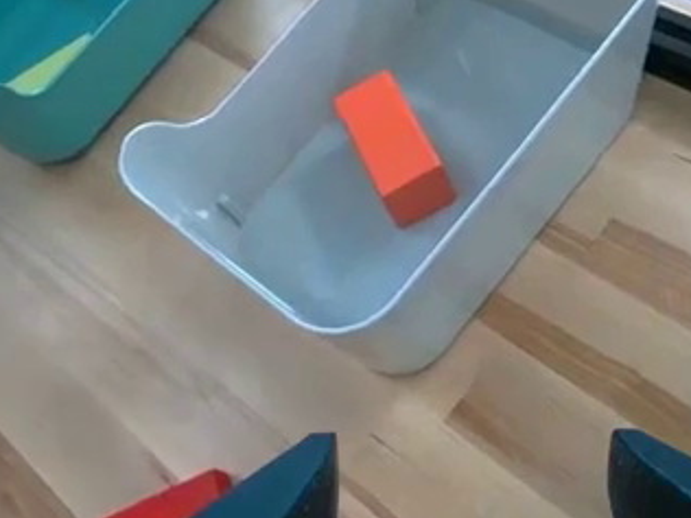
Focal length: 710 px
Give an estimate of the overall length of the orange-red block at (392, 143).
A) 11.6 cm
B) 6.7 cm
B) 6.7 cm
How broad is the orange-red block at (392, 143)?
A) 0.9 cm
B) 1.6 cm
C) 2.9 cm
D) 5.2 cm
C) 2.9 cm
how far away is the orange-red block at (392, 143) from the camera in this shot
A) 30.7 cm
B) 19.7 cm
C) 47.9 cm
A) 30.7 cm
